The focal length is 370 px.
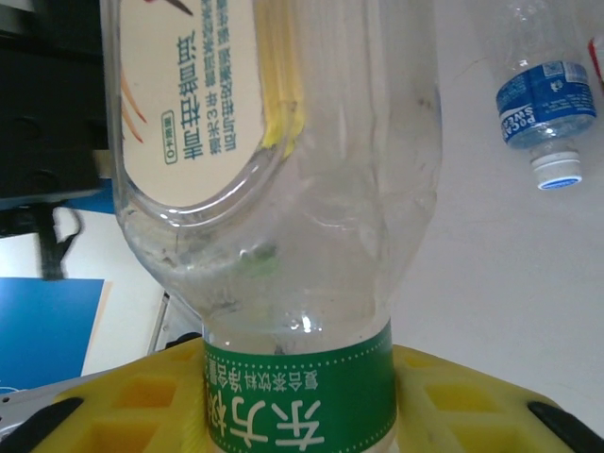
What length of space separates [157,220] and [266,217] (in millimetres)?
23

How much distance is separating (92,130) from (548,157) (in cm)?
31.0

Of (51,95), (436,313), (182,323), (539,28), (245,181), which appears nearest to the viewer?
(245,181)

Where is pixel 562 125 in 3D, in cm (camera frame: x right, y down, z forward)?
(19.6, -7.6, 27.5)

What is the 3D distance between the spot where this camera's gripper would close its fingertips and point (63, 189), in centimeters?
8.2

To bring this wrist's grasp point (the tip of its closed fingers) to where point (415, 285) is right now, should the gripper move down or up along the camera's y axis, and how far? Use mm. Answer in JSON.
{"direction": "down", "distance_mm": 29}

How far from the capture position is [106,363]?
28.09 inches

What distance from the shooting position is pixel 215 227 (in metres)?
0.07

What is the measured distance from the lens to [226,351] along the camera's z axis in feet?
0.22

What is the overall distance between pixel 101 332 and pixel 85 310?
0.06m

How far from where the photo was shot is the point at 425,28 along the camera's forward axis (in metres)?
0.41

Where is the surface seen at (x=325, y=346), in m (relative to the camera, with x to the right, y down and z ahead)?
(0.004, 0.021, 0.063)

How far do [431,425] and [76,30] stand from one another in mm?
144

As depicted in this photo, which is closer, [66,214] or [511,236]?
[511,236]

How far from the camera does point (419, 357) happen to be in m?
0.08

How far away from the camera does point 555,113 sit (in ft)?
0.89

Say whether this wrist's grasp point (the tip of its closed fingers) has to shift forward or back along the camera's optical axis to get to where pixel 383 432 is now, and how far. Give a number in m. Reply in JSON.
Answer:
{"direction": "back", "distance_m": 0.026}

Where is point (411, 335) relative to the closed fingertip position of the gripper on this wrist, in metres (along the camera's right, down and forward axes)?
(0.116, 0.081, 0.296)

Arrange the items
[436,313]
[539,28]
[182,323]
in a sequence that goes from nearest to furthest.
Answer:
1. [539,28]
2. [436,313]
3. [182,323]

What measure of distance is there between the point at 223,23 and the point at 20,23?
0.300 ft

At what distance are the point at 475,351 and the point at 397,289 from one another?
0.317 ft

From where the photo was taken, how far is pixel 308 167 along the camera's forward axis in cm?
6.5

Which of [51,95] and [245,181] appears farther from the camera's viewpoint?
[51,95]

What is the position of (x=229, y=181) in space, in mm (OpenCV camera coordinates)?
(-12, -8, 64)

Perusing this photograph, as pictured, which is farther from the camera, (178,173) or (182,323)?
(182,323)

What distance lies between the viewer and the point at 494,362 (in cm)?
33.3

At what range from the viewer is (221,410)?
0.218 ft
